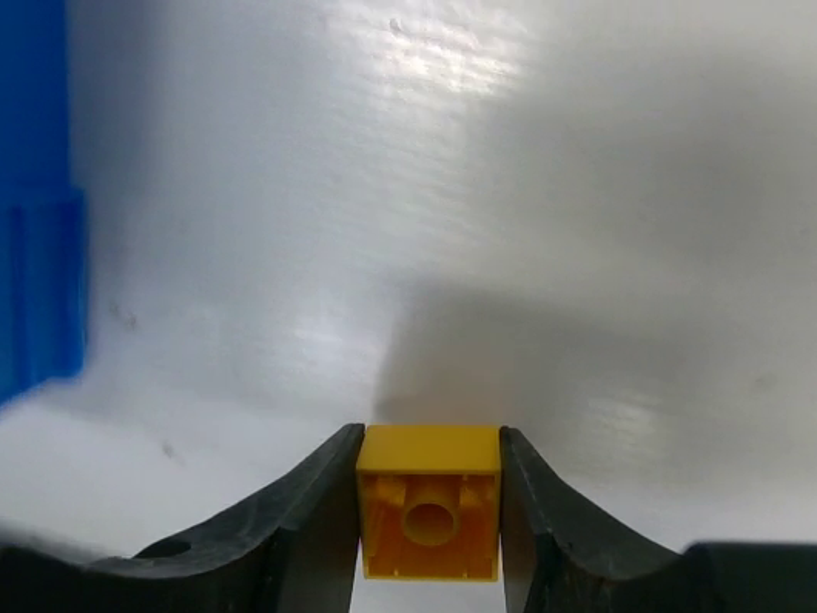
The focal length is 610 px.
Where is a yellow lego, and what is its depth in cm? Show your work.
Pixel: (429, 478)
Edges: (426, 577), (429, 427)
Span in pixels = √((429 − 426)² + (577 − 427)²) = 150 px
Real span ≈ 3.3 cm
Distance from the camera = focal length × real span ÷ span in pixels = 610 × 3.3 ÷ 150 = 13.4 cm
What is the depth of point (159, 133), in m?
0.141
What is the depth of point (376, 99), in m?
0.132
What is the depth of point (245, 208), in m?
0.145
